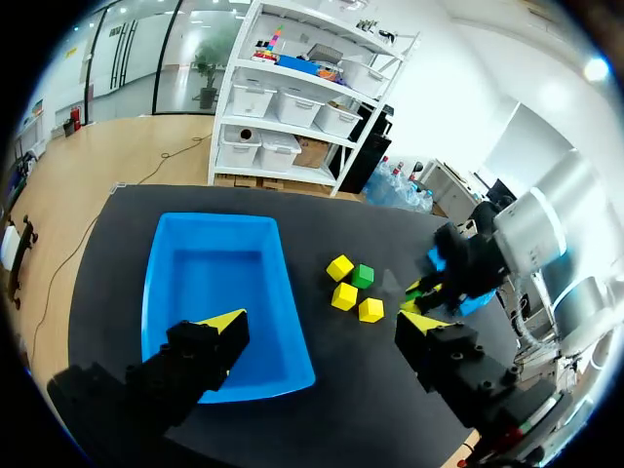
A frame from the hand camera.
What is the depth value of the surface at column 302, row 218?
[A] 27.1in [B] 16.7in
B
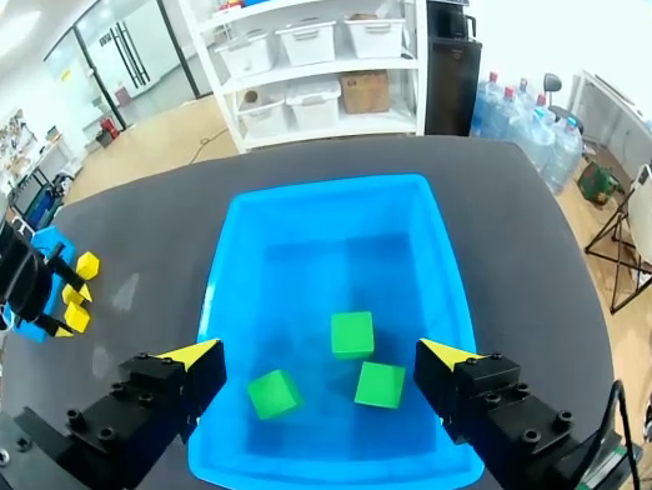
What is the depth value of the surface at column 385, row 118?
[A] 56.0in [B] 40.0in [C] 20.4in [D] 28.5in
A
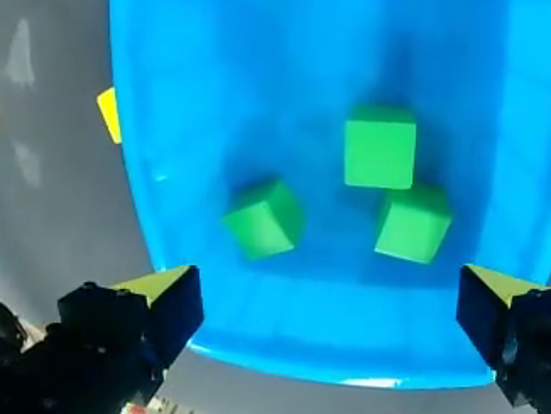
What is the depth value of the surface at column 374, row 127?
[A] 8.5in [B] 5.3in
B
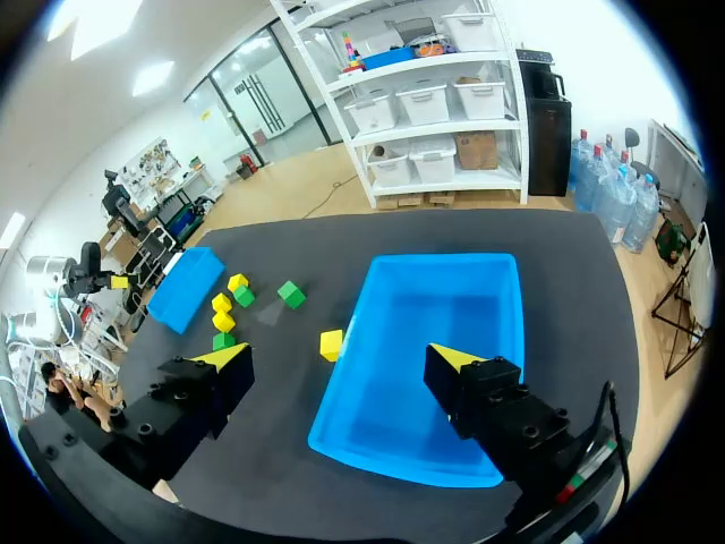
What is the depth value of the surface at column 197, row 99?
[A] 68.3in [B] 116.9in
B
